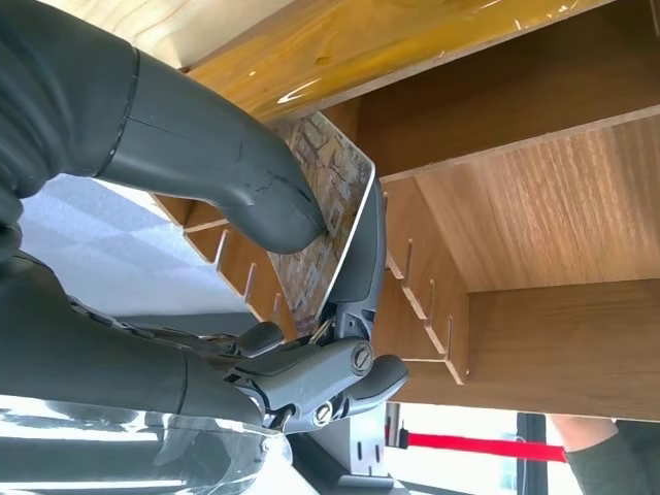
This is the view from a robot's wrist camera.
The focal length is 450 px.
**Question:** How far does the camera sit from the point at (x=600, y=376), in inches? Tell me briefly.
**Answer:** Looks like 9.2 inches.

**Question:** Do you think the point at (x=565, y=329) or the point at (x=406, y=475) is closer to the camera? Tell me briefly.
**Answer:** The point at (x=565, y=329) is nearer the lens.

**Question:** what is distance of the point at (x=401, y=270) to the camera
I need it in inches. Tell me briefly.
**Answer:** Around 8.1 inches.

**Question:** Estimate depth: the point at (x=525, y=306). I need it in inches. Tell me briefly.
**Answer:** About 10.7 inches.

